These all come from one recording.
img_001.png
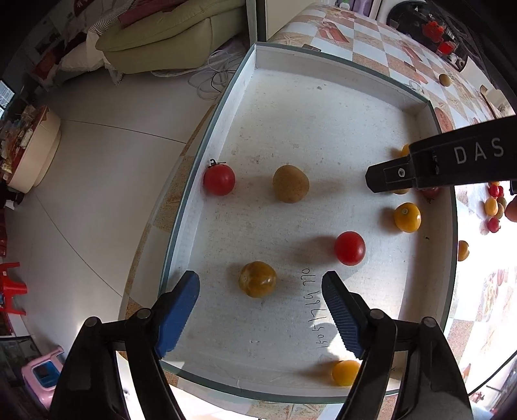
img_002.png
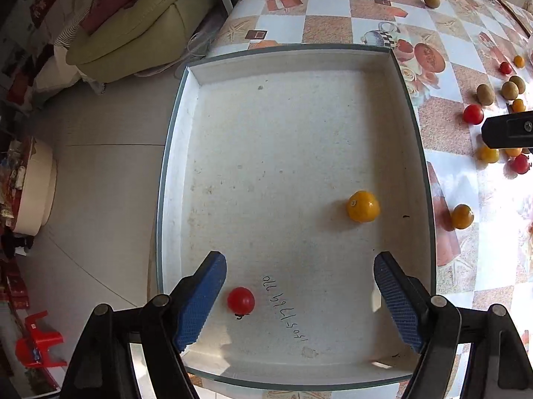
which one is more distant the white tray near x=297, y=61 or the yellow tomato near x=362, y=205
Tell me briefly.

The more distant is the white tray.

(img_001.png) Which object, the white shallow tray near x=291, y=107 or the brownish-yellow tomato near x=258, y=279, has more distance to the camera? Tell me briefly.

The white shallow tray.

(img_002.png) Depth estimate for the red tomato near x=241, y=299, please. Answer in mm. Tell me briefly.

It's roughly 153 mm from the lens.

